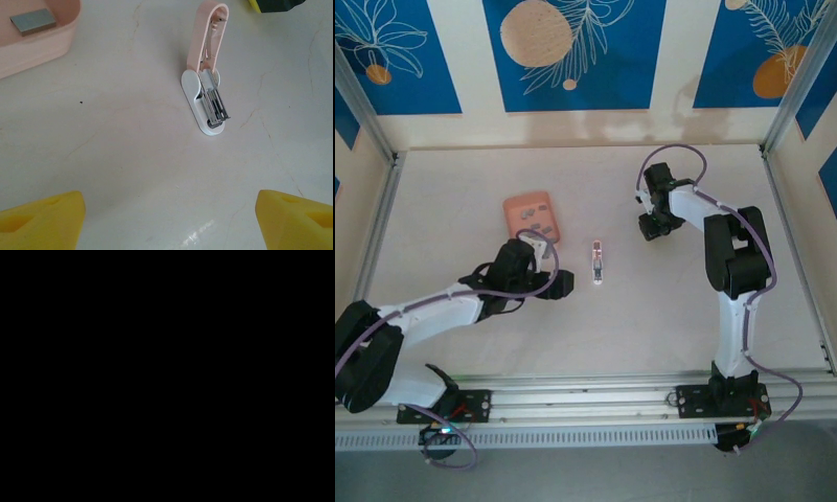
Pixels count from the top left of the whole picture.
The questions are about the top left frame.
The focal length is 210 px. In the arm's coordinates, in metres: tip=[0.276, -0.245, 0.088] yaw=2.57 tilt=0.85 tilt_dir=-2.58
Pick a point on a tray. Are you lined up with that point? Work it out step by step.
Tray: pixel (47, 47)
Spot straight below the gripper: (129, 196)
Error right in the image ≈ -0.067 m
Error up in the image ≈ 0.093 m
Image right, in the arm's axes = (cos(yaw), sin(yaw)) = (cos(2.57), sin(2.57)) = (-0.841, 0.541)
Image up, in the arm's axes = (-sin(yaw), cos(yaw)) = (-0.541, -0.841)
Move = error right × image right + error up × image up = -0.067 × (-0.841, 0.541) + 0.093 × (-0.541, -0.841) = (0.006, -0.114) m
Target = tip + move = (0.276, -0.245) + (0.006, -0.114) = (0.282, -0.359) m
Length of the move = √(0.006² + (-0.114)²) = 0.114 m
Lined up (within 0.02 m)? 0.114 ≥ 0.02, so no
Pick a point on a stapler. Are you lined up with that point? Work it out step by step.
Stapler: pixel (206, 99)
Spot straight below the gripper: (129, 196)
Error right in the image ≈ 0.062 m
Error up in the image ≈ 0.083 m
Image right, in the arm's axes = (cos(yaw), sin(yaw)) = (cos(2.57), sin(2.57)) = (-0.841, 0.541)
Image up, in the arm's axes = (-sin(yaw), cos(yaw)) = (-0.541, -0.841)
Move = error right × image right + error up × image up = 0.062 × (-0.841, 0.541) + 0.083 × (-0.541, -0.841) = (-0.097, -0.036) m
Target = tip + move = (0.276, -0.245) + (-0.097, -0.036) = (0.179, -0.281) m
Length of the move = √((-0.097)² + (-0.036)²) = 0.103 m
Lined up (within 0.02 m)? 0.103 ≥ 0.02, so no
